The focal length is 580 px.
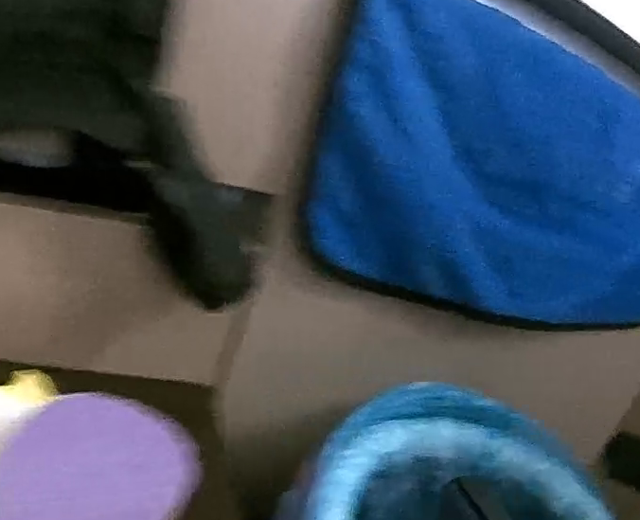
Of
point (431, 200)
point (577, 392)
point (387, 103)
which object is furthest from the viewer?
point (577, 392)

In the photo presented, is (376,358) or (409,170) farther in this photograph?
(376,358)

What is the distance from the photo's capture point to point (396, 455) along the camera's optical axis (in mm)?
346

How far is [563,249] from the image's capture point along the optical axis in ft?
1.19

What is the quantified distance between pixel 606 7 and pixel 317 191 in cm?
20.3

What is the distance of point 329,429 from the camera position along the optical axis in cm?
37.7

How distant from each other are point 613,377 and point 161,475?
1.392 ft

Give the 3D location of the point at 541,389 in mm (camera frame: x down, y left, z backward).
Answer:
(99, -182, -439)

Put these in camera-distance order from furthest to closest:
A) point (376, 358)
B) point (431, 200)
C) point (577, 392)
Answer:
1. point (577, 392)
2. point (376, 358)
3. point (431, 200)

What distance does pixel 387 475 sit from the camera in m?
0.34

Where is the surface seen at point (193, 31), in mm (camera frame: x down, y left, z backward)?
(-105, 53, -247)

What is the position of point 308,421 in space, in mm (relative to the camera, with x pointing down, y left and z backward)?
(104, 6, -368)

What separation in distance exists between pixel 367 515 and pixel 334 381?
8.8cm

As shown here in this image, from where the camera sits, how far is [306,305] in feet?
1.08

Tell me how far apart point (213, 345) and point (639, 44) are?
31.9 centimetres

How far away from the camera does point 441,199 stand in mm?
309

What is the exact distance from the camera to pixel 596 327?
16.38 inches

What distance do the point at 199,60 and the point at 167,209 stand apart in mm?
71

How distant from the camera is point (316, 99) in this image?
10.95 inches

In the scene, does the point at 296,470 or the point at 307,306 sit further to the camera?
the point at 296,470

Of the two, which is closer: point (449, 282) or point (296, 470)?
point (449, 282)

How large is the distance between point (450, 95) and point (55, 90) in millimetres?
191

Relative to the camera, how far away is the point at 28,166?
25.6 cm
